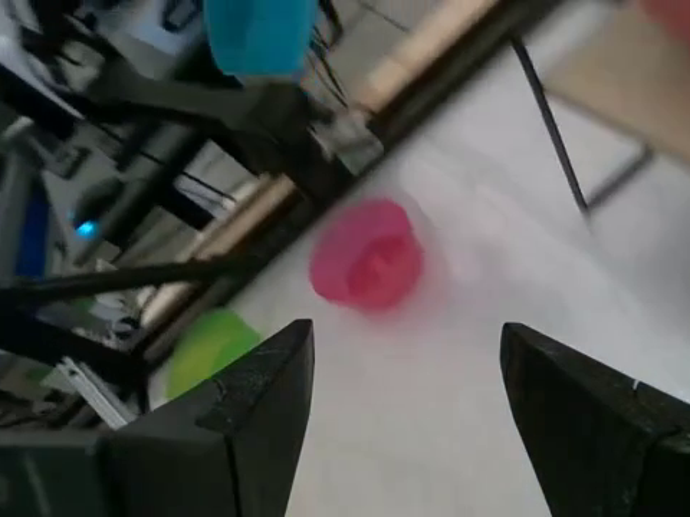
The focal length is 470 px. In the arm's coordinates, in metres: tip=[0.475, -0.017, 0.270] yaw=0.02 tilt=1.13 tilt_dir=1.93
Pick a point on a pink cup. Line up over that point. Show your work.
Pink cup: pixel (368, 256)
Spot straight below the gripper: (638, 513)
Offset right in the image ≈ -0.182 m
Offset up in the image ≈ 0.265 m
Image right, in the arm's axes = (cos(yaw), sin(yaw)) = (cos(0.02), sin(0.02)) = (1.000, 0.020)
Image up, in the arm's axes = (-sin(yaw), cos(yaw)) = (-0.020, 1.000)
Move = offset right · image right + offset up · image up = -0.182 · (1.000, 0.020) + 0.265 · (-0.020, 1.000) = (-0.187, 0.261) m
New position = tip + move = (0.475, -0.017) + (-0.187, 0.261) = (0.288, 0.244) m
Length of the move = √((-0.187)² + 0.261²) = 0.321 m
Lined up before moving (within 0.02 m)? 0.321 ≥ 0.02, so no
